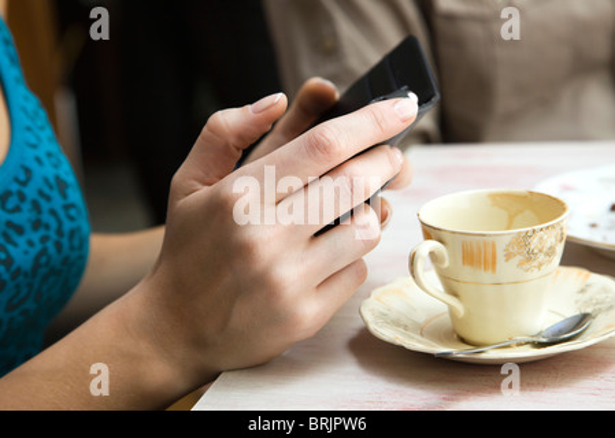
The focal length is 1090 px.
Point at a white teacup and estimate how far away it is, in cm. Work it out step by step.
Pixel: (492, 259)
Opposite edges: (481, 344), (500, 189)
Size in the image = sqrt((500 - 481)^2 + (344 - 189)^2) = 156 px
Actual size ≈ 8.3 cm
Depth = focal length * actual size / size in the image = 1090 * 8.3 / 156 = 58.0 cm
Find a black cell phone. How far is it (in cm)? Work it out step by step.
Pixel: (391, 86)
Opposite edges: (317, 234), (421, 45)
Size in the image = sqrt((421 - 317)^2 + (234 - 45)^2) = 216 px
Actual size ≈ 13.0 cm
Depth = focal length * actual size / size in the image = 1090 * 13.0 / 216 = 65.6 cm
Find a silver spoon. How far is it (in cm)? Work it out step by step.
Pixel: (541, 337)
Opposite edges: (436, 356), (591, 320)
Size in the image = sqrt((591 - 436)^2 + (356 - 320)^2) = 159 px
Actual size ≈ 8.4 cm
Depth = focal length * actual size / size in the image = 1090 * 8.4 / 159 = 57.6 cm
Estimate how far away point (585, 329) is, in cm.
57.6
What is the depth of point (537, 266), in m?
0.57
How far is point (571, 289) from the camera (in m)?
0.63
